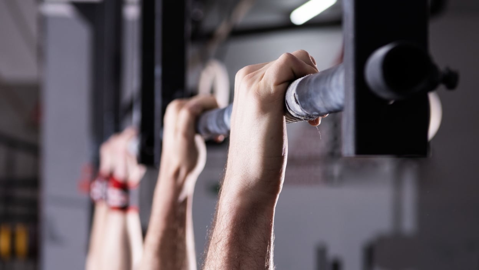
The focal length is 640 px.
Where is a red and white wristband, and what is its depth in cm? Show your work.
Position in the image: (122, 196)
Edges: (108, 186), (138, 208)
Span in the image = sqrt((138 - 108)^2 + (208 - 186)^2) = 37 px
Physical span ≈ 8.5 cm
Depth = focal length * physical span / span in the image = 640 * 8.5 / 37 = 147.0 cm
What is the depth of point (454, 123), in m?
1.960
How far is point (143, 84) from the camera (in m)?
1.060
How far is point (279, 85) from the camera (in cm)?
49.2
